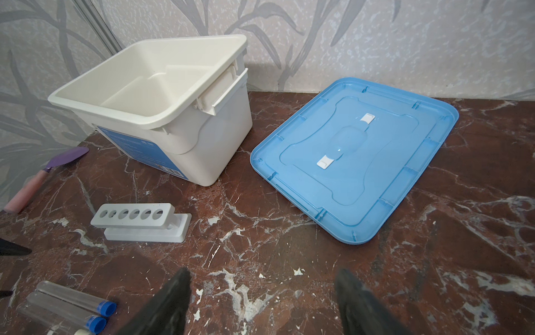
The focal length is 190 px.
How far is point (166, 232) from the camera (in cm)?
31.3
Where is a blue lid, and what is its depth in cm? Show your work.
Position in the image: (346, 157)
Edge pixels: (307, 103), (411, 186)
Apparent span = sqrt((411 - 307)**2 + (186 - 103)**2) = 133 px
Real span ~ 25.6 cm
Depth = focal length * real span / apparent span = 190 * 25.6 / 133 = 36.6 cm
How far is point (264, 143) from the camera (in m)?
0.395
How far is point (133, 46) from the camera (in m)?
0.447
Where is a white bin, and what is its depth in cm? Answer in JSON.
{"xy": [164, 99], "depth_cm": 52.8}
